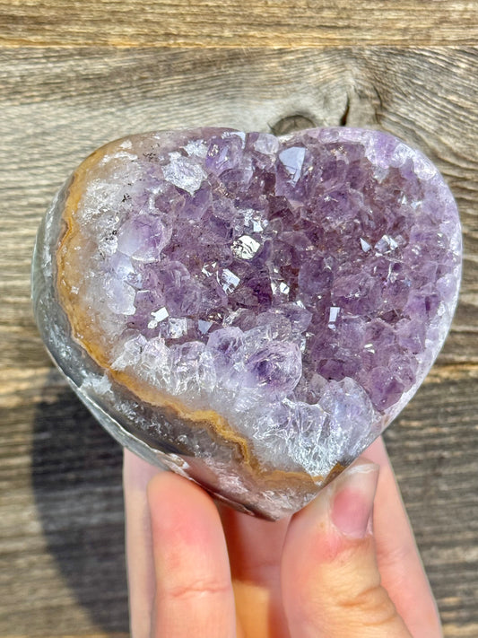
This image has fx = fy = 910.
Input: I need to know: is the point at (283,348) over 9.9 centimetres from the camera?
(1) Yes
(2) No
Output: 1
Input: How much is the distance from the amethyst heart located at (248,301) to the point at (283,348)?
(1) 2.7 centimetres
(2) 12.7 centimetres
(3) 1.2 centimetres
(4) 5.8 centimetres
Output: 3
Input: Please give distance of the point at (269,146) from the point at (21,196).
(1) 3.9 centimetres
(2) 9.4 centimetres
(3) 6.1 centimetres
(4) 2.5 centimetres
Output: 2
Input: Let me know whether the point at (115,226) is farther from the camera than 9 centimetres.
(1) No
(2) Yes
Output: 2
